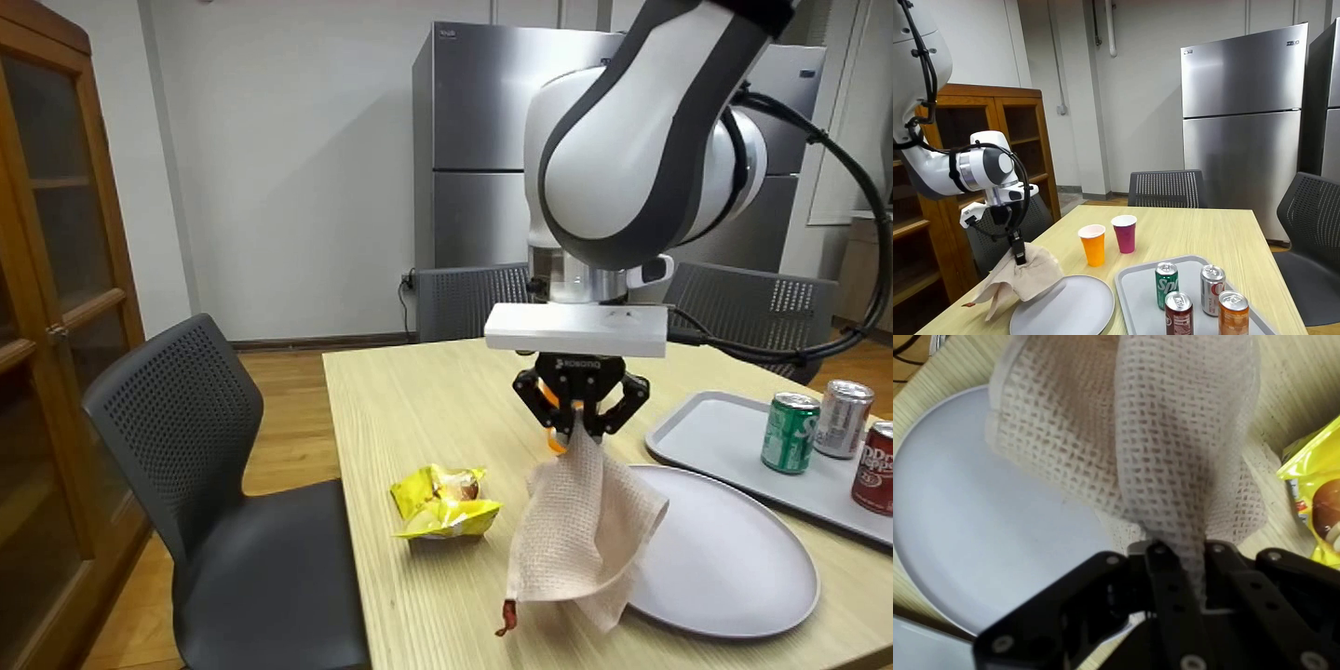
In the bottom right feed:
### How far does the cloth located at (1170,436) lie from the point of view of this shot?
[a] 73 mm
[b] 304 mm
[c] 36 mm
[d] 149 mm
[d] 149 mm

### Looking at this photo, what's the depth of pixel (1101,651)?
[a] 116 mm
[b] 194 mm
[a] 116 mm

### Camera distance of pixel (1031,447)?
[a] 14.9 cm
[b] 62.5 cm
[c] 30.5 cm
[a] 14.9 cm

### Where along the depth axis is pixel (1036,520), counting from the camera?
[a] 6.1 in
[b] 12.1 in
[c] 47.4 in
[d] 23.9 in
[b] 12.1 in

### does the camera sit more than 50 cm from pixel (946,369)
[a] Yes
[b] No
[b] No

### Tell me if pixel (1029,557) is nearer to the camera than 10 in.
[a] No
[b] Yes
[a] No

